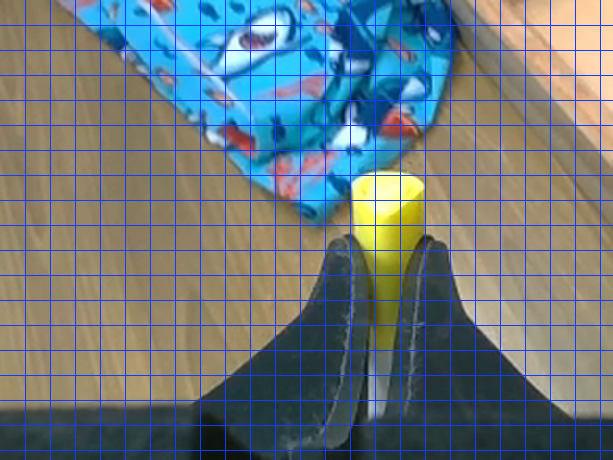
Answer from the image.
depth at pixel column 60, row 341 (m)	0.442
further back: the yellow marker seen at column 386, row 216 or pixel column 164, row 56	pixel column 164, row 56
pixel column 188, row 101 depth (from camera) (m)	0.496
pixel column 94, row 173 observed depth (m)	0.498
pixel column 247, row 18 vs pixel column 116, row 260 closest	pixel column 116, row 260
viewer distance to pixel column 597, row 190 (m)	0.370
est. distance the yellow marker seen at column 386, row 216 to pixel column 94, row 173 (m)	0.393
